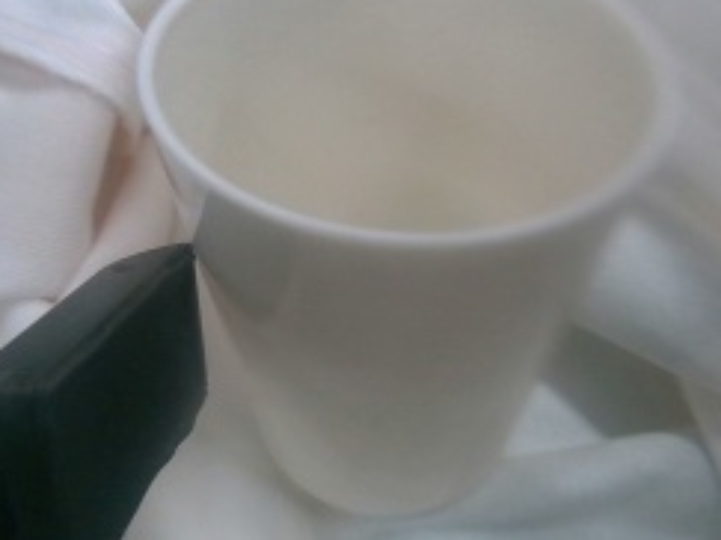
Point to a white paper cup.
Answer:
[405,250]

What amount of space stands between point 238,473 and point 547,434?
7.6 cm

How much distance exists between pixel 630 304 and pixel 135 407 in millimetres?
109

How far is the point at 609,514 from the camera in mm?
145

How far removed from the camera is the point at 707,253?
5.40 inches

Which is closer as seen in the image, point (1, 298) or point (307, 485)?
point (1, 298)

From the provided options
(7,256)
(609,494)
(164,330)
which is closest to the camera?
(164,330)

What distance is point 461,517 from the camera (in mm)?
152

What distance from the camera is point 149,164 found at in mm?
145

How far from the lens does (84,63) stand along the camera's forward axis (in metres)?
0.125

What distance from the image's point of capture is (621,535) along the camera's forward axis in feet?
0.471

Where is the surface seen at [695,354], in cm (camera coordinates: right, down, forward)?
(7.4, 1.9, 13.7)

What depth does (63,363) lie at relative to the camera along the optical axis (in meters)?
0.067

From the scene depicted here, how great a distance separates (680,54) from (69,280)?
0.131m

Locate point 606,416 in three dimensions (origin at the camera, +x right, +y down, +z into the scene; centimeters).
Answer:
(6.2, 3.7, 15.8)

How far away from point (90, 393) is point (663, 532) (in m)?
0.129

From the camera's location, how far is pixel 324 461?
0.456ft

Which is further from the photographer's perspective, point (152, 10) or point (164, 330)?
point (152, 10)
